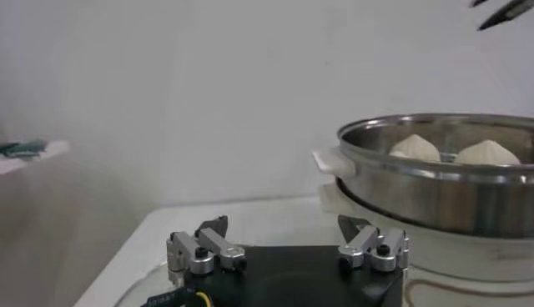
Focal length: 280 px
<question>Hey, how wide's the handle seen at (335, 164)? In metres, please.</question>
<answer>Around 0.043 metres, I'd say.</answer>
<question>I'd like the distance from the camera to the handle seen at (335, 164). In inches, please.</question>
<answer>Estimated at 14.0 inches.</answer>
